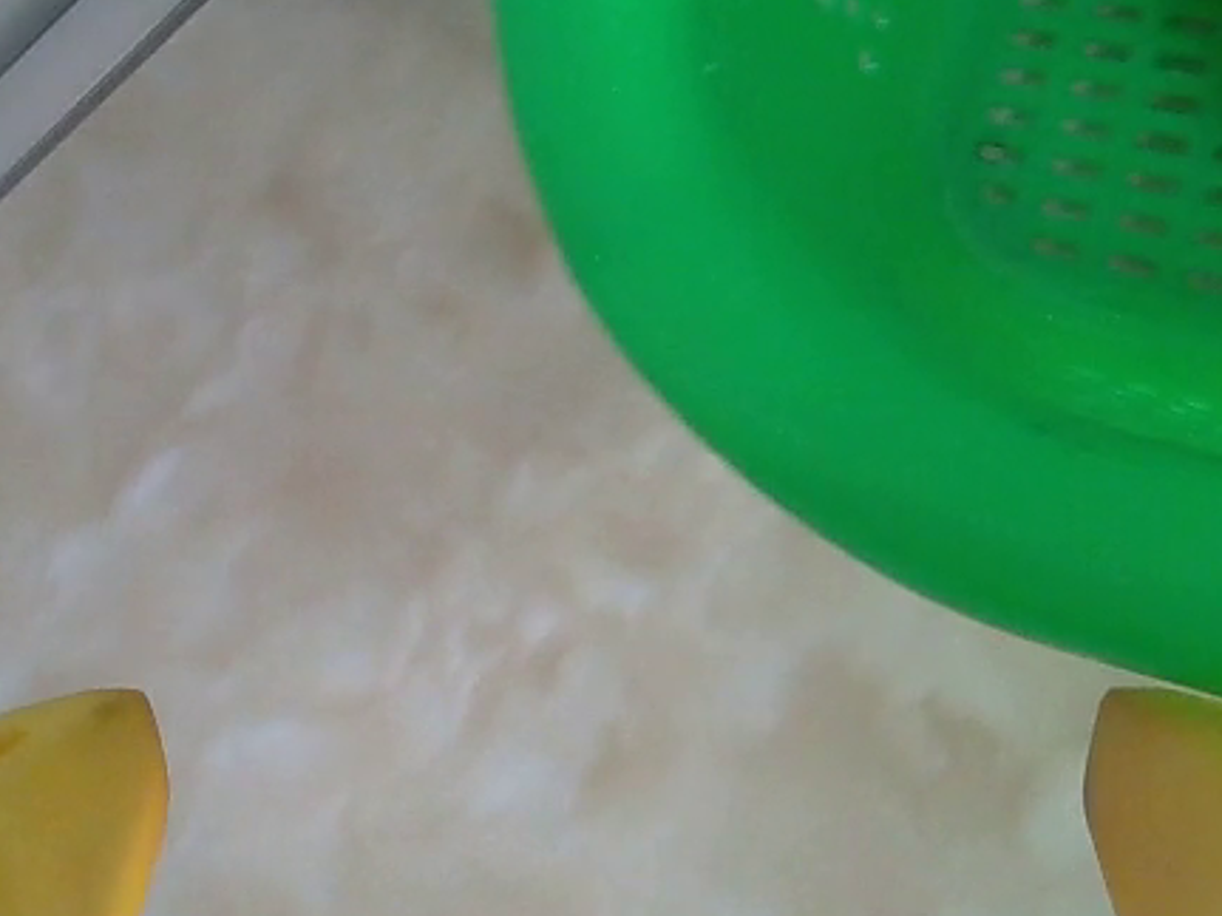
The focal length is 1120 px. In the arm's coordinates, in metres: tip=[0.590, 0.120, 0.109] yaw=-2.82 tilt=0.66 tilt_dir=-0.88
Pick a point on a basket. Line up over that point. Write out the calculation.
Basket: at (925, 148)
Spot straight below the gripper: (778, 625)
Gap right in the picture ≈ 0.026 m
Gap up in the picture ≈ 0.072 m
Picture right, in the arm's axes = (cos(yaw), sin(yaw)) = (cos(-2.82), sin(-2.82)) = (-0.949, -0.316)
Picture up, in the arm's axes = (-sin(yaw), cos(yaw)) = (0.316, -0.949)
Move = gap right × picture right + gap up × picture up = 0.026 × (-0.949, -0.316) + 0.072 × (0.316, -0.949) = (-0.002, -0.077) m
New position = tip + move = (0.590, 0.120) + (-0.002, -0.077) = (0.588, 0.043) m
Distance to move = √((-0.002)² + (-0.077)²) = 0.077 m
Already lined up (within 0.02 m)? 0.077 ≥ 0.02, so no
